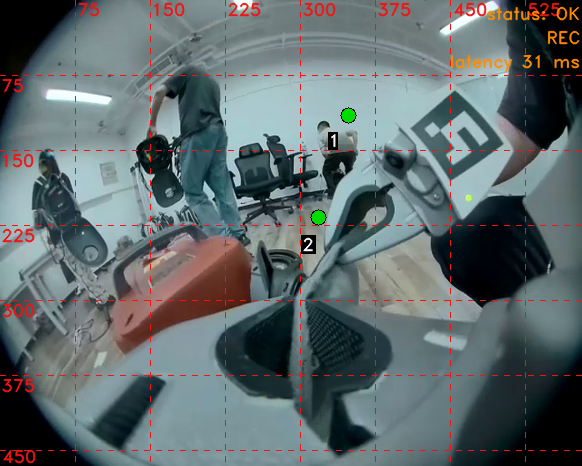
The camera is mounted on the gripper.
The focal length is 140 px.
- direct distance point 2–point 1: 2.2 m
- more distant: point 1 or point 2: point 1
